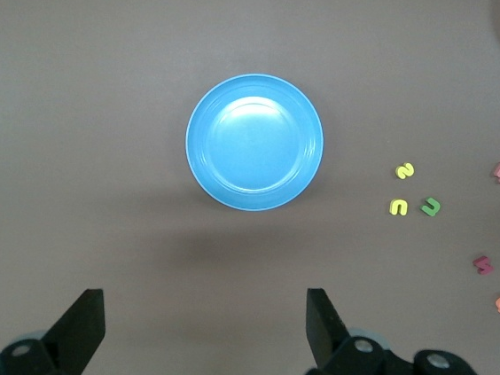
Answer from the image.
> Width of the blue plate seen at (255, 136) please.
That'd be about 0.196 metres.
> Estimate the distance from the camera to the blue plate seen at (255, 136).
Estimated at 0.509 metres.
